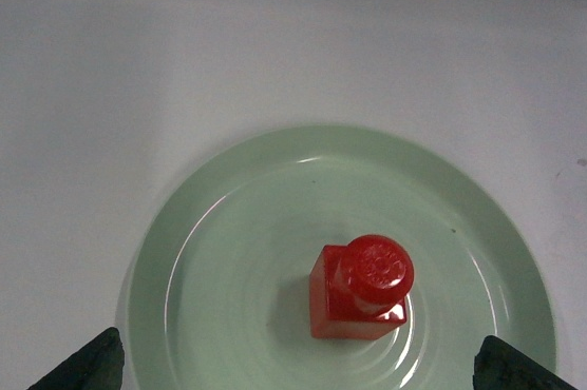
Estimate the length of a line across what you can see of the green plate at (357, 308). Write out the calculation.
Physical size ≈ 18.9 cm
Edge pixels: (129, 308), (550, 308)
Size in the image = 550 - 129 = 421 px
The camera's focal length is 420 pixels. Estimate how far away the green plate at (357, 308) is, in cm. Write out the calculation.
Distance = focal length * physical size / size in the image = 420 * 18.9 / 421 = 18.9 cm
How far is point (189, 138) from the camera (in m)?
0.236
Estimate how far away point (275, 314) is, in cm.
19.4
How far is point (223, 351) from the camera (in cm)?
18.6
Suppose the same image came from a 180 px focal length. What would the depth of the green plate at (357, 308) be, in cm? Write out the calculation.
Distance = focal length * physical size / size in the image = 180 * 18.9 / 421 = 8.1 cm
